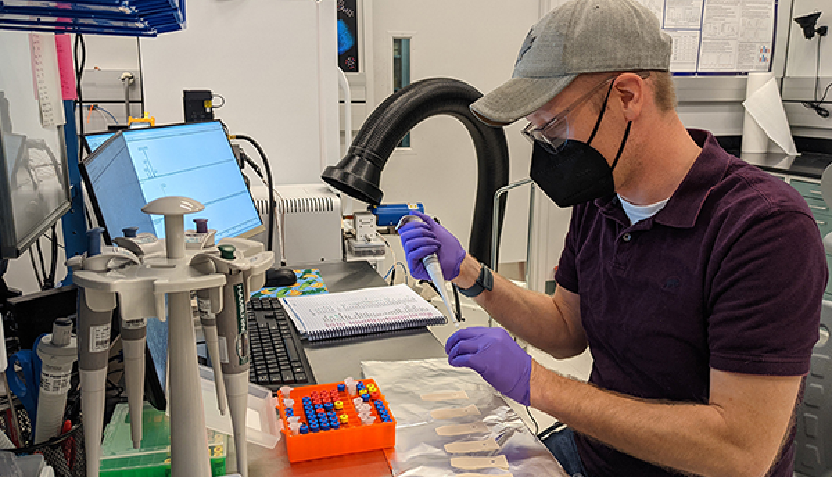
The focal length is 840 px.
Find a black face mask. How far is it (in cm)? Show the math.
Location: (574, 169)
Edge pixels: (538, 186), (626, 143)
Apparent span = √((626 - 538)² + (186 - 143)²) = 98 px
Physical span ≈ 14.0 cm
Depth = focal length × physical span / apparent span = 840 × 14.0 / 98 = 120.0 cm
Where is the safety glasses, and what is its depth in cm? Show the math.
Location: (560, 119)
Edge pixels: (533, 143), (648, 71)
Apparent span = √((648 - 533)² + (143 - 71)²) = 136 px
Physical span ≈ 19.4 cm
Depth = focal length × physical span / apparent span = 840 × 19.4 / 136 = 119.8 cm
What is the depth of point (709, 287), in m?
1.10
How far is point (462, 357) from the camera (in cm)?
111.7
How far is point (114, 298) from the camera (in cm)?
81.9
